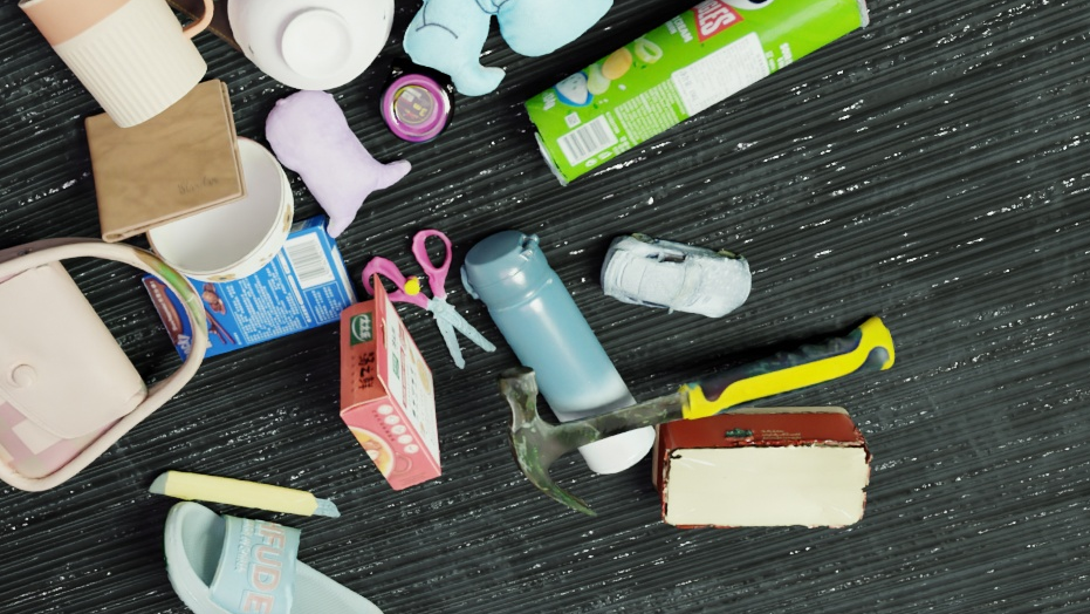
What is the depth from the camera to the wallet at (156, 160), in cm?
80.3
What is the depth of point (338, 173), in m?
0.797
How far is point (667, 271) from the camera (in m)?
0.837
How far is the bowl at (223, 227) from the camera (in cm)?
82.0
